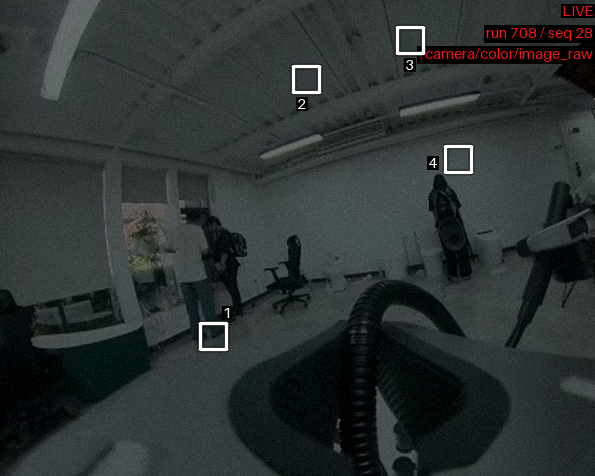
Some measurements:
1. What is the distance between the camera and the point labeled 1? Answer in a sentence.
Looking through the camera, the point labeled 1 is about 2.94 m away.
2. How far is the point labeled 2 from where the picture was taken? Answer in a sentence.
From where the picture was taken, the point labeled 2 is about 2.10 m away.
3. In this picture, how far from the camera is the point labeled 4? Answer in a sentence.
As far as I can tell, the point labeled 4 is 2.96 m from the camera.
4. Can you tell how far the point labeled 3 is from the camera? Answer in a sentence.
Looking through the camera, the point labeled 3 is about 1.41 m away.
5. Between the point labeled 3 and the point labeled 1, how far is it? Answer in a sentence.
Going straight from the point labeled 1 to the point labeled 3 covers 4.27 m.
